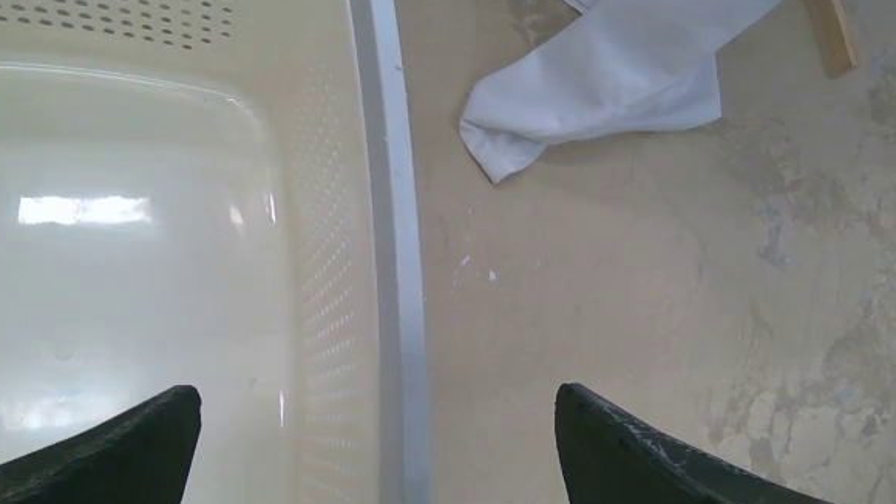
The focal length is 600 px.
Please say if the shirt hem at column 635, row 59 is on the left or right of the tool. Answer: right
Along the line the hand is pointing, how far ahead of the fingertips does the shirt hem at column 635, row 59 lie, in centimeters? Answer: 27.0 centimeters
